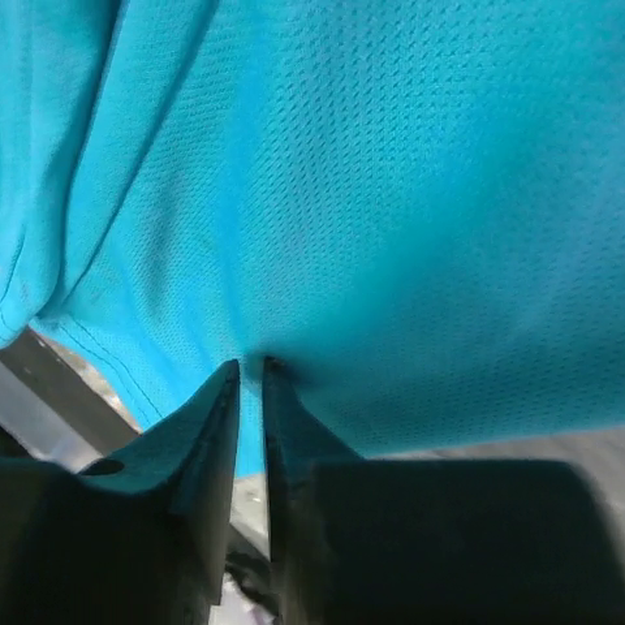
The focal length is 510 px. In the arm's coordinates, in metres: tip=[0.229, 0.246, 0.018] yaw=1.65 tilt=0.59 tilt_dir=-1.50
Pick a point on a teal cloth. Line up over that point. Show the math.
Teal cloth: at (409, 198)
Spot straight below the gripper: (249, 373)
Error right in the image ≈ 0.032 m
Error up in the image ≈ 0.072 m
Image right, in the arm's axes = (cos(yaw), sin(yaw)) = (cos(1.65), sin(1.65)) = (-0.079, 0.997)
Image up, in the arm's axes = (-sin(yaw), cos(yaw)) = (-0.997, -0.079)
Move = error right × image right + error up × image up = 0.032 × (-0.079, 0.997) + 0.072 × (-0.997, -0.079) = (-0.074, 0.026) m
New position = tip + move = (0.229, 0.246) + (-0.074, 0.026) = (0.155, 0.272) m
Length of the move = √((-0.074)² + 0.026²) = 0.078 m
Lined up before the move (within 0.02 m)? 0.078 ≥ 0.02, so no
